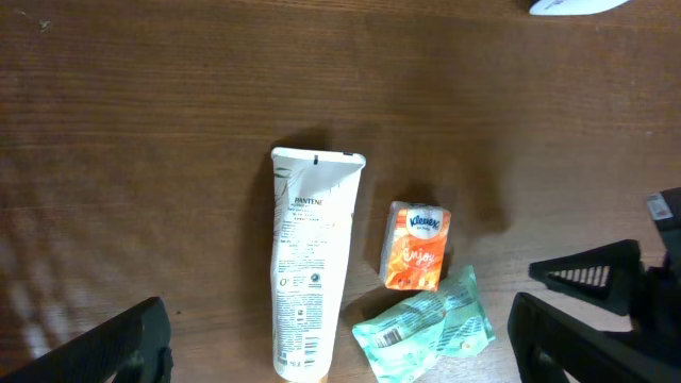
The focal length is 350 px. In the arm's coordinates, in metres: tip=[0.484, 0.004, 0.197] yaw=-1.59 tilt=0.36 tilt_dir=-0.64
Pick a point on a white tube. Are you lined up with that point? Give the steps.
White tube: pixel (315, 175)
Going straight down, the gripper lands at: (289, 199)
Gap right in the picture ≈ 0.021 m
Gap up in the picture ≈ 0.018 m
Picture right, in the arm's axes = (cos(yaw), sin(yaw)) = (cos(-1.59), sin(-1.59)) = (-0.019, -1.000)
Picture up, in the arm's axes = (-sin(yaw), cos(yaw)) = (1.000, -0.019)
Move = gap right × picture right + gap up × picture up = 0.021 × (-0.019, -1.000) + 0.018 × (1.000, -0.019) = (0.018, -0.021) m
New position = tip + move = (0.484, 0.004) + (0.018, -0.021) = (0.502, -0.017) m
Length of the move = √(0.018² + (-0.021)²) = 0.028 m
Lined up (within 0.02 m)? 0.028 ≥ 0.02, so no
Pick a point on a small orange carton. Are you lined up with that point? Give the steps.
Small orange carton: pixel (417, 230)
Going straight down, the gripper lands at: (289, 199)
Gap right in the picture ≈ 0.109 m
Gap up in the picture ≈ -0.031 m
Picture right, in the arm's axes = (cos(yaw), sin(yaw)) = (cos(-1.59), sin(-1.59)) = (-0.019, -1.000)
Picture up, in the arm's axes = (-sin(yaw), cos(yaw)) = (1.000, -0.019)
Move = gap right × picture right + gap up × picture up = 0.109 × (-0.019, -1.000) + (-0.031) × (1.000, -0.019) = (-0.033, -0.108) m
New position = tip + move = (0.484, 0.004) + (-0.033, -0.108) = (0.451, -0.104) m
Length of the move = √((-0.033)² + (-0.108)²) = 0.113 m
Lined up (within 0.02 m)? 0.113 ≥ 0.02, so no
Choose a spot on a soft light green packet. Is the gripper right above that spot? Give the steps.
Soft light green packet: pixel (433, 326)
Going straight down, the gripper lands at: (289, 199)
Gap right in the picture ≈ 0.127 m
Gap up in the picture ≈ -0.121 m
Picture right, in the arm's axes = (cos(yaw), sin(yaw)) = (cos(-1.59), sin(-1.59)) = (-0.019, -1.000)
Picture up, in the arm's axes = (-sin(yaw), cos(yaw)) = (1.000, -0.019)
Move = gap right × picture right + gap up × picture up = 0.127 × (-0.019, -1.000) + (-0.121) × (1.000, -0.019) = (-0.123, -0.125) m
New position = tip + move = (0.484, 0.004) + (-0.123, -0.125) = (0.361, -0.121) m
Length of the move = √((-0.123)² + (-0.125)²) = 0.175 m
Lined up (within 0.02 m)? 0.175 ≥ 0.02, so no
